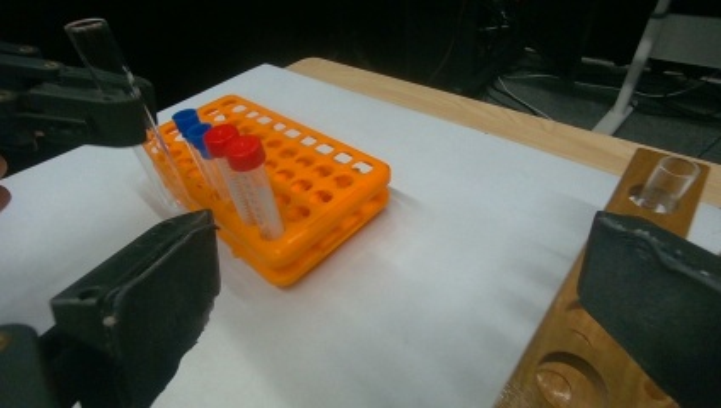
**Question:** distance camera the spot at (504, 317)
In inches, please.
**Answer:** 9.5in.

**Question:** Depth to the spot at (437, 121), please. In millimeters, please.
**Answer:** 428mm.

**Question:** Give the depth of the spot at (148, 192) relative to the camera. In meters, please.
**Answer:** 0.381m.

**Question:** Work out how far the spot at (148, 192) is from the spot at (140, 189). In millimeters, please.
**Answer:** 13mm.

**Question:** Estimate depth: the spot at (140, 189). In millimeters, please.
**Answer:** 385mm.

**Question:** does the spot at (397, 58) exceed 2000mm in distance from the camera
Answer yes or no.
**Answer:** No.

